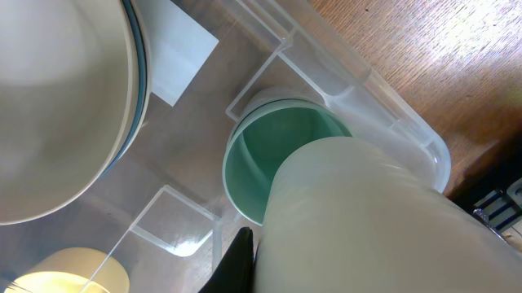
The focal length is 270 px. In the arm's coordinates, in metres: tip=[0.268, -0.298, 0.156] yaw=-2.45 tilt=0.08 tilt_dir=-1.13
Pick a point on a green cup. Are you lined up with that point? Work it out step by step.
Green cup: at (290, 122)
Going straight down, the gripper lands at: (257, 121)
Gap right in the image: about 0.028 m
Gap up in the image: about 0.000 m
Image right, in the arm's axes = (cos(yaw), sin(yaw)) = (cos(-2.45), sin(-2.45)) = (-0.770, -0.638)
Image up, in the arm's axes = (-sin(yaw), cos(yaw)) = (0.638, -0.770)
Move = gap right * image right + gap up * image up = 0.028 * (-0.770, -0.638) + 0.000 * (0.638, -0.770) = (-0.022, -0.018) m
Target = tip + move = (0.268, -0.298) + (-0.022, -0.018) = (0.246, -0.316) m
Distance to move = sqrt((-0.022)^2 + (-0.018)^2) = 0.028 m
Lined up (within 0.02 m)? 0.028 >= 0.02, so no
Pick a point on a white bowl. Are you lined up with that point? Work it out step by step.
White bowl: at (69, 69)
Going straight down, the gripper lands at: (257, 121)
Gap right in the image: about -0.148 m
Gap up in the image: about 0.046 m
Image right, in the arm's axes = (cos(yaw), sin(yaw)) = (cos(-2.45), sin(-2.45)) = (-0.770, -0.638)
Image up, in the arm's axes = (-sin(yaw), cos(yaw)) = (0.638, -0.770)
Move = gap right * image right + gap up * image up = -0.148 * (-0.770, -0.638) + 0.046 * (0.638, -0.770) = (0.143, 0.059) m
Target = tip + move = (0.268, -0.298) + (0.143, 0.059) = (0.411, -0.239) m
Distance to move = sqrt(0.143^2 + 0.059^2) = 0.155 m
Lined up (within 0.02 m)? 0.155 >= 0.02, so no
